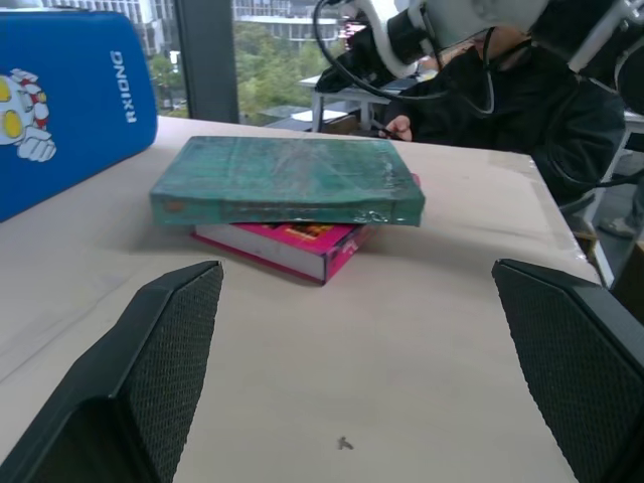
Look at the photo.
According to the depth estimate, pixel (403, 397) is 22.2 cm from the camera.
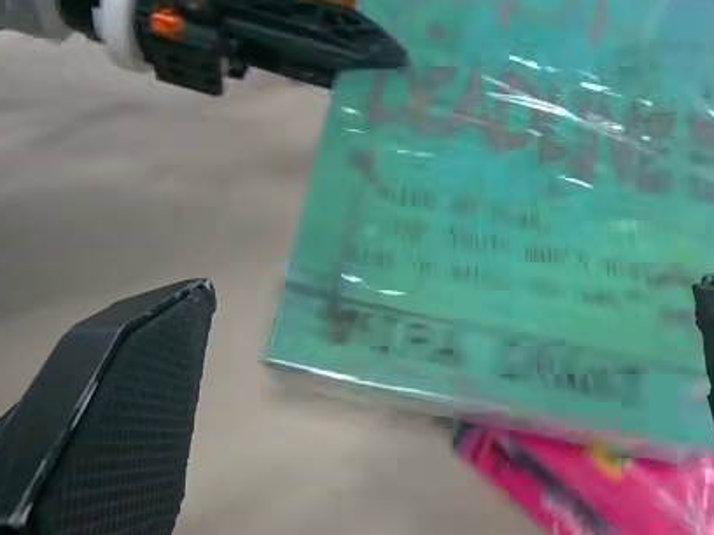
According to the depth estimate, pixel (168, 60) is 28.0 cm from the camera.
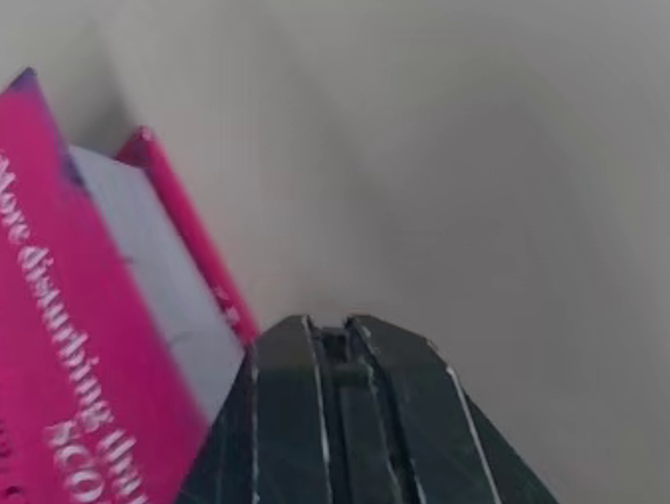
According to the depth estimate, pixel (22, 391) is 10.5 cm from the camera.
